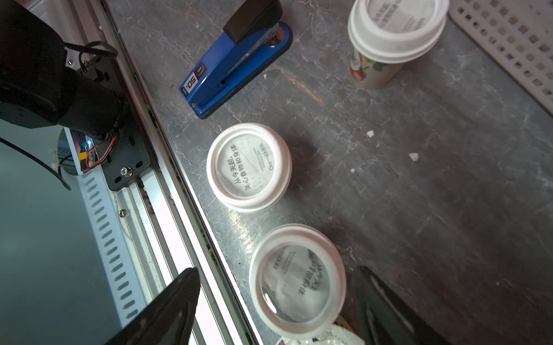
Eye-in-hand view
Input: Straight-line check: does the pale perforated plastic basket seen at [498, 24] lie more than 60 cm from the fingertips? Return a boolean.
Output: False
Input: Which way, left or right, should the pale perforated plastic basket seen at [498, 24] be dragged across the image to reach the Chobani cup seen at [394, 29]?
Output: left
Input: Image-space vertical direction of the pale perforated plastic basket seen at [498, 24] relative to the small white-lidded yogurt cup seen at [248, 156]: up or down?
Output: up
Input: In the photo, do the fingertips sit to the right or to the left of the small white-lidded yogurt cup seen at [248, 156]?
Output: right
